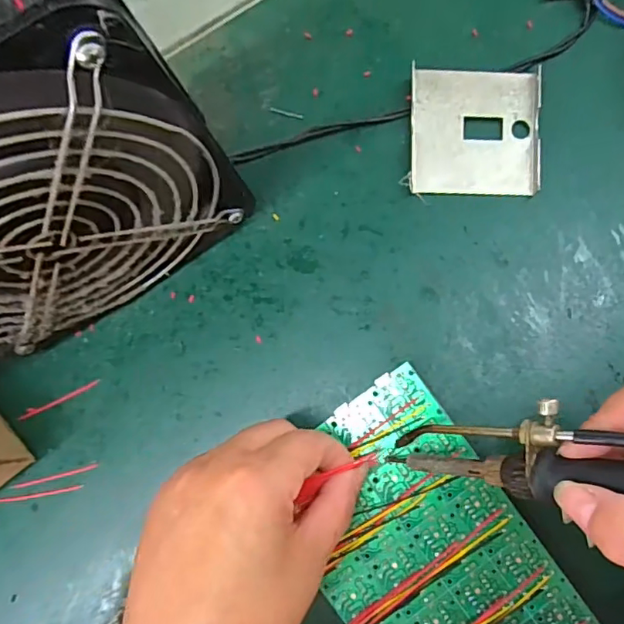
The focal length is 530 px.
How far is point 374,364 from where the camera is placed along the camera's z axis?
0.915 feet

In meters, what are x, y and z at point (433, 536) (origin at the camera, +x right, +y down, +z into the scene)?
(0.061, 0.113, 0.243)

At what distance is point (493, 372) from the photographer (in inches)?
10.56

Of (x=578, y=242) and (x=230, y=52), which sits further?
(x=230, y=52)

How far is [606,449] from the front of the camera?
0.169 meters

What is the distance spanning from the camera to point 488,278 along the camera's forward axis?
0.279 m

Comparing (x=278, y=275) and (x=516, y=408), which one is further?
(x=278, y=275)

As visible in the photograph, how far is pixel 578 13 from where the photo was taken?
0.966ft

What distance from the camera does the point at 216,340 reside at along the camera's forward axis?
297 mm

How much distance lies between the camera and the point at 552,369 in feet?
0.858

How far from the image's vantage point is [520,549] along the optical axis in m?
0.234

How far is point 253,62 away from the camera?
0.324 m

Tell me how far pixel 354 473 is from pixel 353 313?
0.089 metres

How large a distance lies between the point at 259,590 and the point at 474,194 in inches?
8.74

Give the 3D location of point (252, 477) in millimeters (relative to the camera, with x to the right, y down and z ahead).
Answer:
(-21, 61, 191)

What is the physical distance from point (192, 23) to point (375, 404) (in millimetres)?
228

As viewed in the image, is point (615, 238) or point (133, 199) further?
point (615, 238)

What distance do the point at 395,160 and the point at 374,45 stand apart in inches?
2.53

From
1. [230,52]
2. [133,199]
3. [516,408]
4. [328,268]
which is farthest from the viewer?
[230,52]

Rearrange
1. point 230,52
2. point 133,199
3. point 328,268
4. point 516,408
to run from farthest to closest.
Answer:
1. point 230,52
2. point 328,268
3. point 516,408
4. point 133,199

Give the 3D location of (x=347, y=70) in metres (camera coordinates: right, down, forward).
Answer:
(0.024, -0.127, 0.311)

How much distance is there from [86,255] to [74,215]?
0.029 meters

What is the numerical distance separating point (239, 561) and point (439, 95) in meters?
0.250
